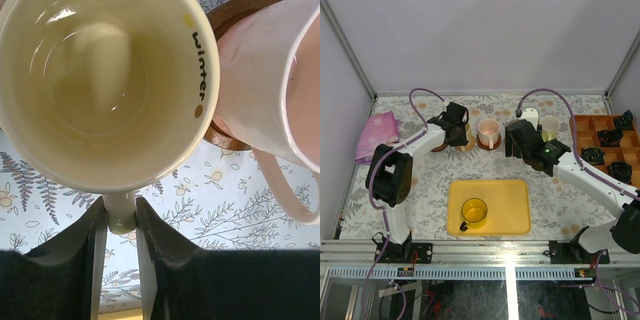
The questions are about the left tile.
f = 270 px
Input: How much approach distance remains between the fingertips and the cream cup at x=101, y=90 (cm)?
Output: 4.5cm or so.
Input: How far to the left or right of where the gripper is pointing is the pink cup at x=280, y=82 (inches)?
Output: Around 2.6in right.
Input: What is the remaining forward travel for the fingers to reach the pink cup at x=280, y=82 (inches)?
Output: 0.6in more.
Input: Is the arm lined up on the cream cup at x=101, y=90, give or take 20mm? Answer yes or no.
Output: no
